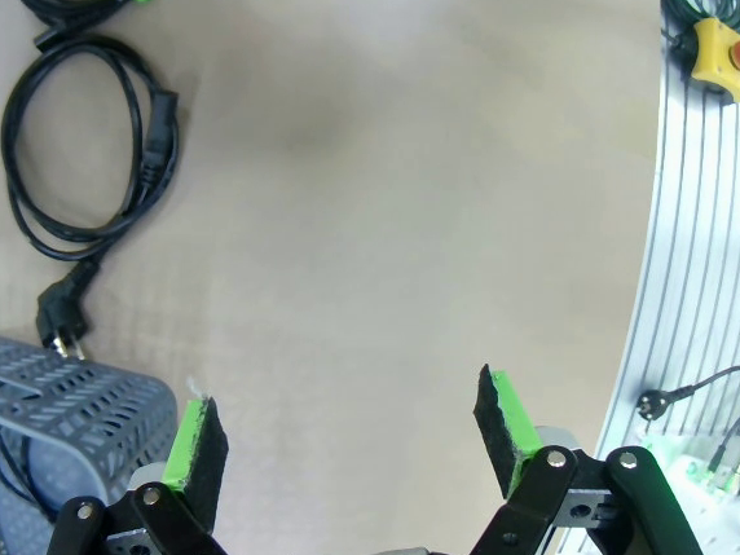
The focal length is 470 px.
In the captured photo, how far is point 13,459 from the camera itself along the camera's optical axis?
29.5cm

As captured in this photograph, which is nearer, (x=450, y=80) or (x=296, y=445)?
(x=450, y=80)

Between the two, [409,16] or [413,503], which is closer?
[409,16]

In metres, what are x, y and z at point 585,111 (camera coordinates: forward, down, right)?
(0.284, -0.113, 0.148)

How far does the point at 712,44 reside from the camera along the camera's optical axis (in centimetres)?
36.5

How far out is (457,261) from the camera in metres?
0.294

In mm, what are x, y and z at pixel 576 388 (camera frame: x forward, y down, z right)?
(307, 79, 147)

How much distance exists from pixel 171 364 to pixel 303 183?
0.151m

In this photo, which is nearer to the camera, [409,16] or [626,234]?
[409,16]

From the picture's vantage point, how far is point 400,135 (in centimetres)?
28.4

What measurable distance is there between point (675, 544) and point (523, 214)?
249 mm

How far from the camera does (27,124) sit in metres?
0.274

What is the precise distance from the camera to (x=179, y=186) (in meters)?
0.283

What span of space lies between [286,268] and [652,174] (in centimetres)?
26.5

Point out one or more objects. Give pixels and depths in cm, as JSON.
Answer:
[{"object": "red stop button", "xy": [722, 53], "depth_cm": 36.3}, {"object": "dark blue basket", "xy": [34, 396], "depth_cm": 21.9}]

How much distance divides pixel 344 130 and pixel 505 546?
10.09 inches

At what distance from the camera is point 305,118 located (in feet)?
0.922

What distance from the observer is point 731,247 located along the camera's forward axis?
0.447m
